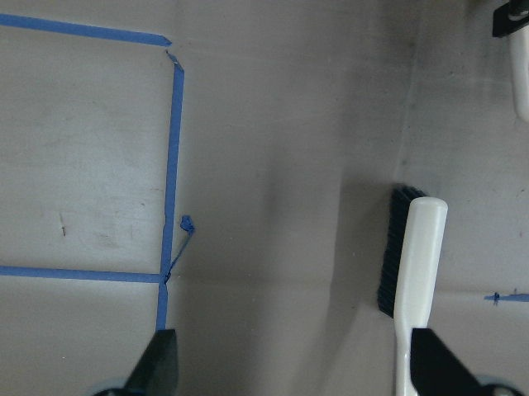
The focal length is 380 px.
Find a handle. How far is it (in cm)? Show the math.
Pixel: (426, 214)
Opposite edges: (396, 293), (431, 299)
Size in the image = √((431 - 396)² + (299 - 293)²) = 36 px
Physical size ≈ 3.8 cm
Distance from the camera = focal length · physical size / size in the image = 380 · 3.8 / 36 = 40.1 cm
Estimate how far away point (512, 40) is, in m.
0.325
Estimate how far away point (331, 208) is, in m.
0.414
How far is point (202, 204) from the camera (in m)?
0.397
